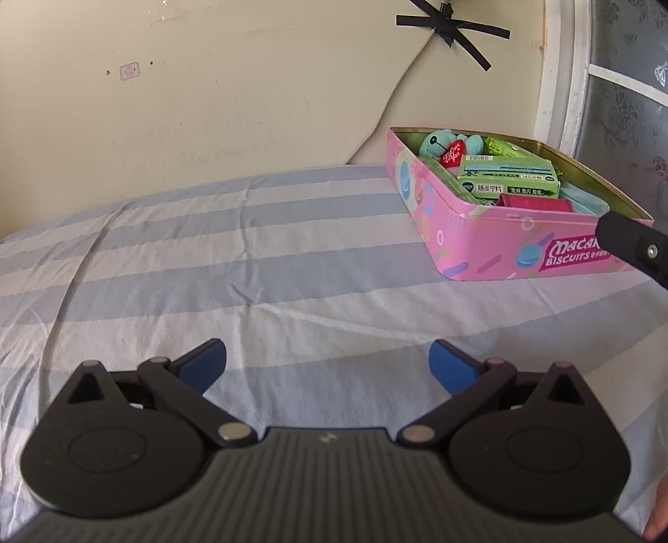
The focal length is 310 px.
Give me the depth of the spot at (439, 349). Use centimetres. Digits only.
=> 12.8
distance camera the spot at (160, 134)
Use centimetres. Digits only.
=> 40.7
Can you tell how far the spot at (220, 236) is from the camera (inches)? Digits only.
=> 12.7
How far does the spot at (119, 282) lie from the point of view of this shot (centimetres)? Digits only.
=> 26.7
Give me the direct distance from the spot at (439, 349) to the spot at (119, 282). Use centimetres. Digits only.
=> 29.7
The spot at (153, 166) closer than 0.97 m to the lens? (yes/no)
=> yes
